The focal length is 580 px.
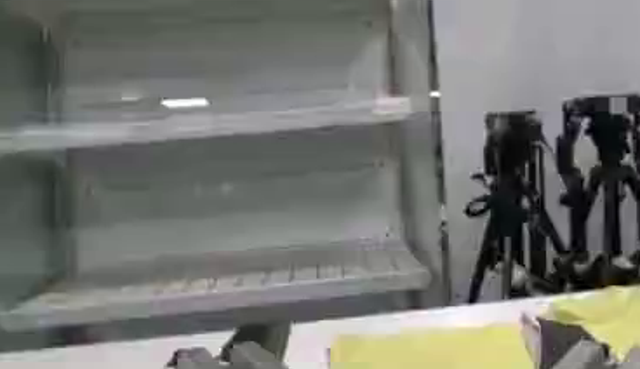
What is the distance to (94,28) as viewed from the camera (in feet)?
5.274

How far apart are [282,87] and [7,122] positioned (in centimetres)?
68.1

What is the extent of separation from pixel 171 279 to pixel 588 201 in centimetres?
102.2

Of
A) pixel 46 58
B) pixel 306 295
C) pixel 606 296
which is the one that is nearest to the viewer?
pixel 606 296

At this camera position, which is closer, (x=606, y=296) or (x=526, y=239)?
(x=606, y=296)

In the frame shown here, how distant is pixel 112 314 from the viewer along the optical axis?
4.073 ft

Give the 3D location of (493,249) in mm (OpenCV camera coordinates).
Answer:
(460, 173, 1481)

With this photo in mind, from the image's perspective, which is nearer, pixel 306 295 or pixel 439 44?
pixel 306 295

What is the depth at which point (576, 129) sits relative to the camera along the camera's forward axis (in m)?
1.333

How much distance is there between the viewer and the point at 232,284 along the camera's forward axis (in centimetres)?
128.6

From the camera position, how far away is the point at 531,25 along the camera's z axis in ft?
5.881

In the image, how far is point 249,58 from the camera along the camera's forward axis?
1.621 metres

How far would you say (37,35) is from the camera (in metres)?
1.576

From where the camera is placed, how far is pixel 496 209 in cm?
141.2

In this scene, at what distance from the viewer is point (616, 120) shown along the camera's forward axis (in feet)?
4.446

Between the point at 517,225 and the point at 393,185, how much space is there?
0.393m

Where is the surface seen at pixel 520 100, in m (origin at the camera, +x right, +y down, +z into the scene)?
(0.652, -0.273, 1.806)

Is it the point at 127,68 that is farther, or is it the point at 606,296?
the point at 127,68

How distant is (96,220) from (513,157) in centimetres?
110.8

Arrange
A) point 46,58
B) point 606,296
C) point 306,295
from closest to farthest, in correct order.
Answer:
1. point 606,296
2. point 306,295
3. point 46,58

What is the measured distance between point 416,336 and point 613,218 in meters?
0.919

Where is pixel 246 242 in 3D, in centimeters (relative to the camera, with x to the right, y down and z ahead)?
(-20.0, 16.2, 161.9)

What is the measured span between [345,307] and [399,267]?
316 millimetres
